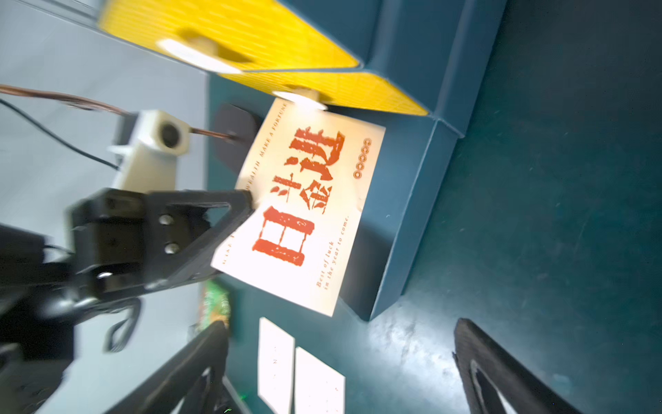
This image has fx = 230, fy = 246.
the card at pixel column 309, row 166 ahead of fingertips along the approach axis: 4in
lateral correction for the card at pixel column 309, row 166: left
